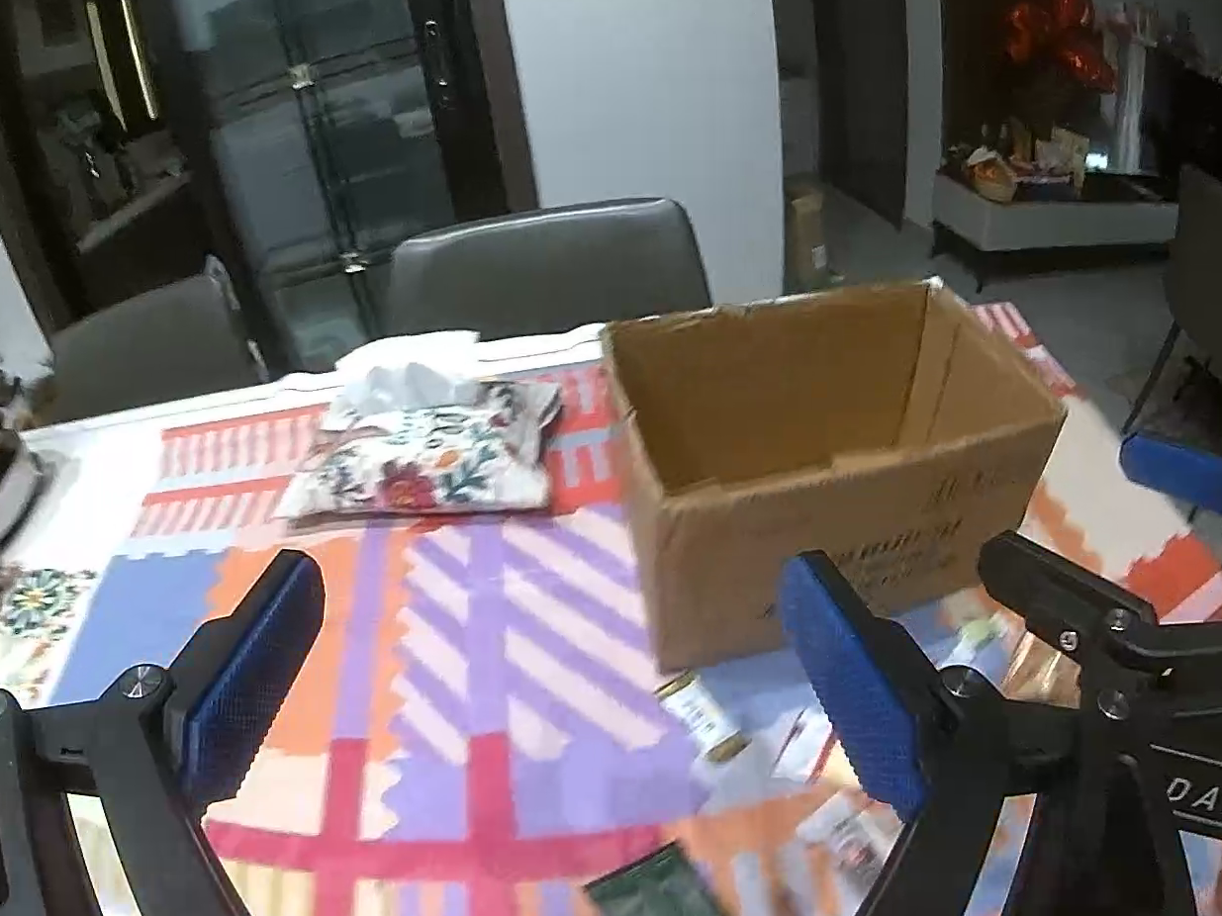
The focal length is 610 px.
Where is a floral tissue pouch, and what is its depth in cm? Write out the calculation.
Location: (445, 456)
Endpoints: (415, 408), (420, 512)
Size in pixels = √((420 − 415)² + (512 − 408)²) = 104 px
Actual size ≈ 8.2 cm
Depth = focal length × actual size ÷ size in pixels = 610 × 8.2 ÷ 104 = 48.1 cm
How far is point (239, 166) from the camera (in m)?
1.350
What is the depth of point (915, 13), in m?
1.881
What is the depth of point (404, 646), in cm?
36.8
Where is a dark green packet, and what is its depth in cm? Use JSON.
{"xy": [659, 906], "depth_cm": 20.6}
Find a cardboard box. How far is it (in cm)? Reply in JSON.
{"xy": [874, 428], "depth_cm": 41.3}
